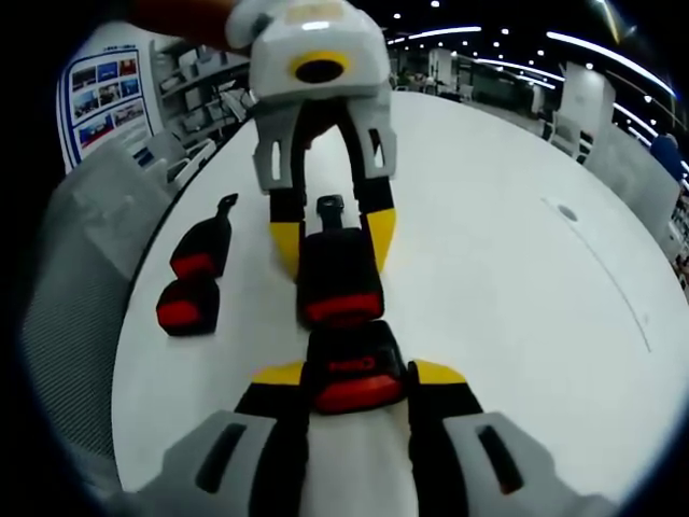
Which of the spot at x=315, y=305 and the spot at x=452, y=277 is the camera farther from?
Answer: The spot at x=452, y=277, by depth.
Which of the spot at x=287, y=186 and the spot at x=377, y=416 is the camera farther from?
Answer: The spot at x=287, y=186, by depth.
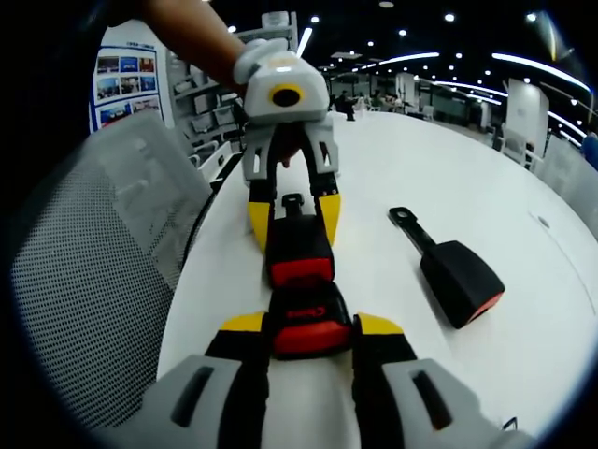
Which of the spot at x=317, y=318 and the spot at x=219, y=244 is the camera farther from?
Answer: The spot at x=219, y=244, by depth.
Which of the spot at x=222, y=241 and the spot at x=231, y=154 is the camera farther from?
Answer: The spot at x=231, y=154, by depth.
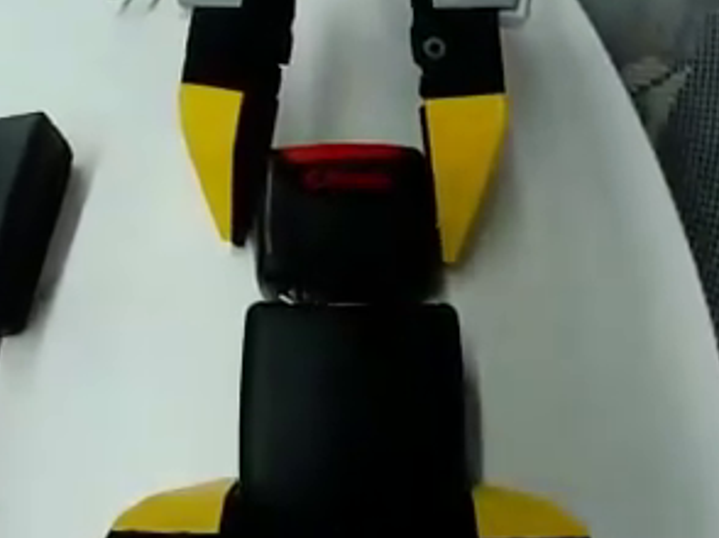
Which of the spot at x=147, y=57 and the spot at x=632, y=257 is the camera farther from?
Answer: The spot at x=147, y=57, by depth.
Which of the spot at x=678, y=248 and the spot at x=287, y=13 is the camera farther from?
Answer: The spot at x=678, y=248, by depth.
